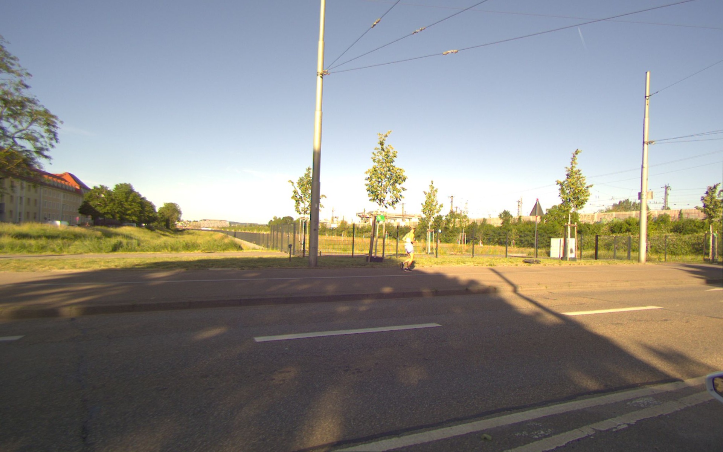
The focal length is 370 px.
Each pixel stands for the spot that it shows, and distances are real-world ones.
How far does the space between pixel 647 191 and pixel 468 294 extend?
17.7 m

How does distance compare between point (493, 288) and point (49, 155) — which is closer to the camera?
point (493, 288)

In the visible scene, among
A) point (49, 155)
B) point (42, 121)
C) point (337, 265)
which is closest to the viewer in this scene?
point (337, 265)

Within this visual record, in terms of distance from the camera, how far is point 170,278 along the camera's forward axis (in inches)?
343

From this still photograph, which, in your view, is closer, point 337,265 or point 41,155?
point 337,265

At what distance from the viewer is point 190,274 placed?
31.0ft

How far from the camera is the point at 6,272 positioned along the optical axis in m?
8.37

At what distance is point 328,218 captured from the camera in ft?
60.5

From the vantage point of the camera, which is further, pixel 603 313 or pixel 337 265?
pixel 337 265

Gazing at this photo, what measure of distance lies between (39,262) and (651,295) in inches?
640

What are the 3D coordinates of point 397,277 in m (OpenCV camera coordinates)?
(0.96, 1.35, 10.71)

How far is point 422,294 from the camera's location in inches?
355

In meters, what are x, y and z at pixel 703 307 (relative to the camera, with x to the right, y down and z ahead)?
(7.39, 1.65, 8.07)

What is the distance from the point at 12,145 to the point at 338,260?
30.3 metres

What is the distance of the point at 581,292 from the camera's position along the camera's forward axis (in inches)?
391

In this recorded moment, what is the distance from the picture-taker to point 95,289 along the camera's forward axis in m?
7.30

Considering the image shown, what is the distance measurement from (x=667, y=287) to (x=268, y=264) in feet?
42.4

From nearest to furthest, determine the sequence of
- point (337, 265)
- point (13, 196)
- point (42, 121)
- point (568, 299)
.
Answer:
point (568, 299), point (337, 265), point (42, 121), point (13, 196)

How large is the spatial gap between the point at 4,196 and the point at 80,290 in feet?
306

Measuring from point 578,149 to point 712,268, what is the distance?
856 cm

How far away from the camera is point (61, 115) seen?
27.3 metres

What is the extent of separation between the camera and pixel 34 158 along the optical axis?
29703 millimetres

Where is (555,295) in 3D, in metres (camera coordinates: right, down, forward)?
(4.90, 1.65, 9.48)
